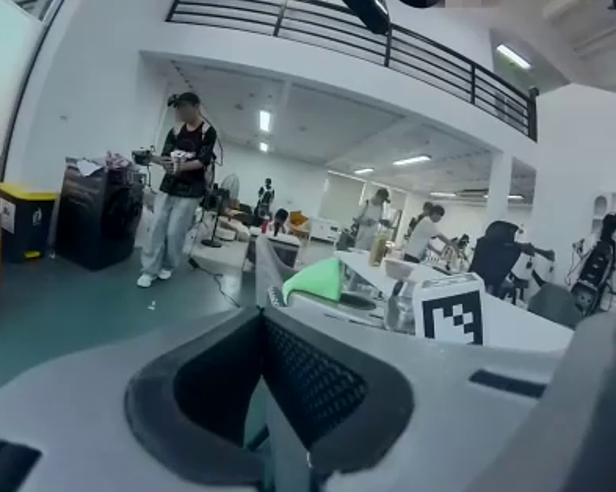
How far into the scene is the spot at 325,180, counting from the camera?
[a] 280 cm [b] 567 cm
[b] 567 cm
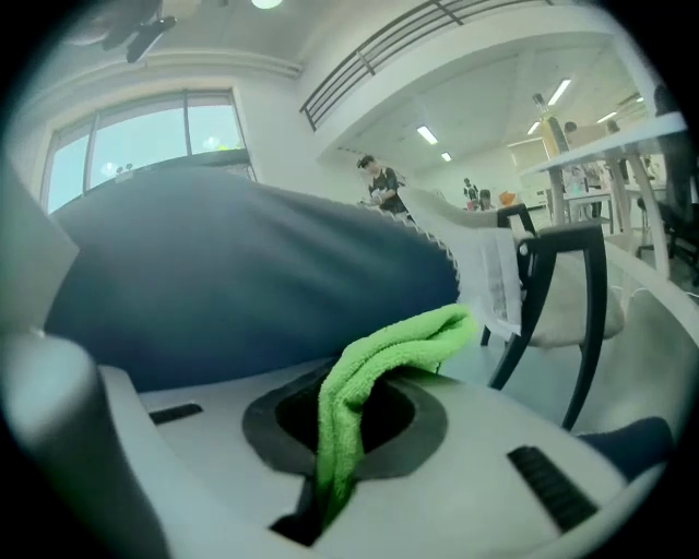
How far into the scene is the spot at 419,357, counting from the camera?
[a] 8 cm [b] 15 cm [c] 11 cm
[a] 8 cm
